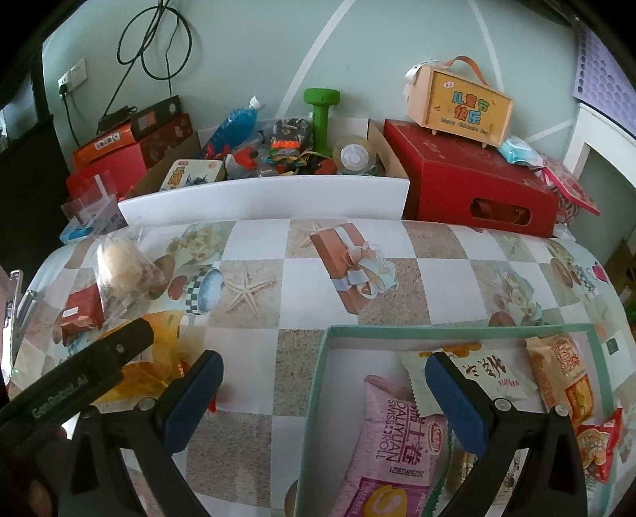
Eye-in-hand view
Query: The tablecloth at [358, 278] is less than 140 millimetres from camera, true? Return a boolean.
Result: false
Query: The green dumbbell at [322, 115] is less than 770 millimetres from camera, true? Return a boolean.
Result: true
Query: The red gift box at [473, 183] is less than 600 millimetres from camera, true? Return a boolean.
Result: true
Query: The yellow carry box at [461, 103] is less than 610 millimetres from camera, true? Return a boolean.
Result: true
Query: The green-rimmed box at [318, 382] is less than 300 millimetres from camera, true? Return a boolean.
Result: true
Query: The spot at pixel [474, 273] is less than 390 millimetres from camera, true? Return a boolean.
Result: true
